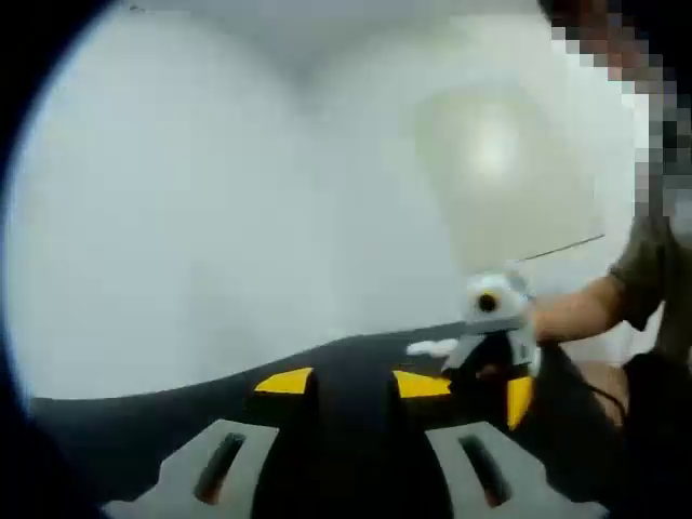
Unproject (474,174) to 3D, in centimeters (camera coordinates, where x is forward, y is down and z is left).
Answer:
(66.6, -31.6, -41.8)

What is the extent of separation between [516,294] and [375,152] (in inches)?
31.98

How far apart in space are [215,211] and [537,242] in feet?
3.26

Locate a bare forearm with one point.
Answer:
(579, 308)

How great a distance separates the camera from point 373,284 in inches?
33.72

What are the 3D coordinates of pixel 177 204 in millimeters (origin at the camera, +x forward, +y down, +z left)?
(456, -161, 459)

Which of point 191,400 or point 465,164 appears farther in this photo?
point 465,164

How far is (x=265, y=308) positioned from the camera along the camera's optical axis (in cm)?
64.5

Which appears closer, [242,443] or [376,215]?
[242,443]

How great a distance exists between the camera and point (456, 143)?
27.12 inches

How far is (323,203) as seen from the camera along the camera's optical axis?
0.97m

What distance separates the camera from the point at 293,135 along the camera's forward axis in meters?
0.90

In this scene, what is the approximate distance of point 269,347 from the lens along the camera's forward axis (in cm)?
62.3

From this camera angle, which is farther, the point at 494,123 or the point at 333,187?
the point at 333,187

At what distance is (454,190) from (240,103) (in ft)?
2.92

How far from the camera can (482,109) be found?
624 millimetres

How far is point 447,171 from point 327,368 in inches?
28.58

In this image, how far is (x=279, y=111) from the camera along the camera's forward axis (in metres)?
0.84
